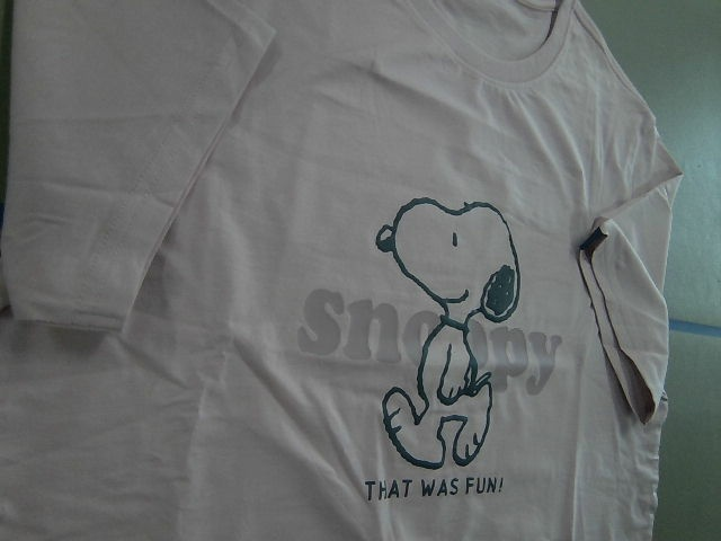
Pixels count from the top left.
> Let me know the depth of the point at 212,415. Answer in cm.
roughly 24.9 cm
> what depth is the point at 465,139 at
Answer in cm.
roughly 34.9 cm
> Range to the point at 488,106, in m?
roughly 0.361 m
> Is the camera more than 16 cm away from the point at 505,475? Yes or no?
yes
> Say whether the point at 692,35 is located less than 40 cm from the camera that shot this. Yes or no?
no
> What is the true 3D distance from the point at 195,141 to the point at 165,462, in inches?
roughly 5.9 in
